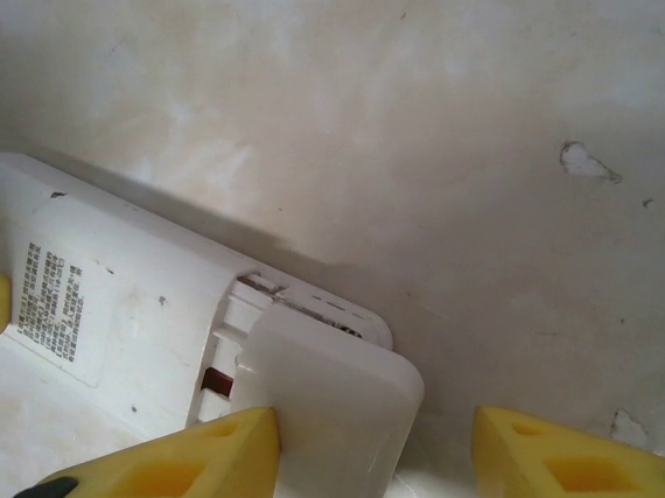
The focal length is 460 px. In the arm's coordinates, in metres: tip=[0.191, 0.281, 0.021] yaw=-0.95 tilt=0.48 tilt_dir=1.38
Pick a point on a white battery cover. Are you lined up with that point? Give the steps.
White battery cover: pixel (333, 414)
Spot straight below the gripper: (376, 429)
Gap right in the image ≈ -0.006 m
Gap up in the image ≈ 0.005 m
Image right, in the arm's axes = (cos(yaw), sin(yaw)) = (cos(-0.95), sin(-0.95)) = (0.582, -0.813)
Image up, in the arm's axes = (-sin(yaw), cos(yaw)) = (0.813, 0.582)
Move = gap right × image right + gap up × image up = -0.006 × (0.582, -0.813) + 0.005 × (0.813, 0.582) = (0.001, 0.008) m
Goal = tip + move = (0.191, 0.281) + (0.001, 0.008) = (0.192, 0.289) m
Length of the move = √(0.001² + 0.008²) = 0.008 m
Lined up (within 0.02 m)? 0.008 < 0.02, so yes
